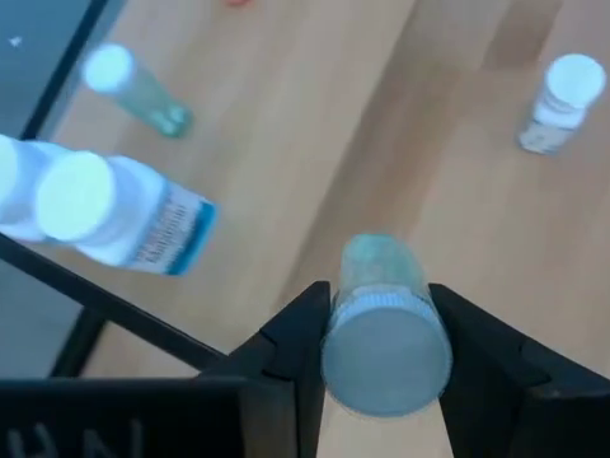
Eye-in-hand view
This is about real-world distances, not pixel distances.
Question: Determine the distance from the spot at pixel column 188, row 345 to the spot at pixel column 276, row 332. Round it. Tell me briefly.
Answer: About 15 cm.

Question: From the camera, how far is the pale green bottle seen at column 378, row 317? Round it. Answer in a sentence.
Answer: The pale green bottle seen at column 378, row 317 sits about 8 cm away.

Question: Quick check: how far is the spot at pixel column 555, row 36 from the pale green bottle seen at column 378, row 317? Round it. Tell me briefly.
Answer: Roughly 42 cm.

